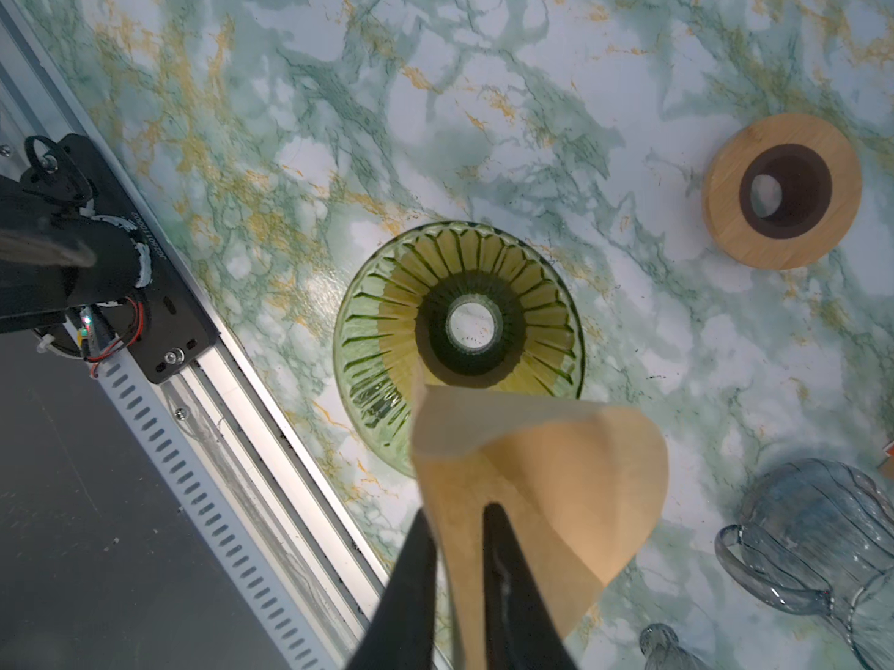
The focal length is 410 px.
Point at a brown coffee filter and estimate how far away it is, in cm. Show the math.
Position in the image: (794, 148)
Endpoints: (703, 191), (861, 191)
Size in the image = 861 - 703 = 158 px
True size: about 10.4 cm
Depth = focal length * true size / size in the image = 410 * 10.4 / 158 = 27.0 cm
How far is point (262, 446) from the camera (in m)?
0.36
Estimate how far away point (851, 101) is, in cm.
29.7
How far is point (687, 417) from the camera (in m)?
0.33
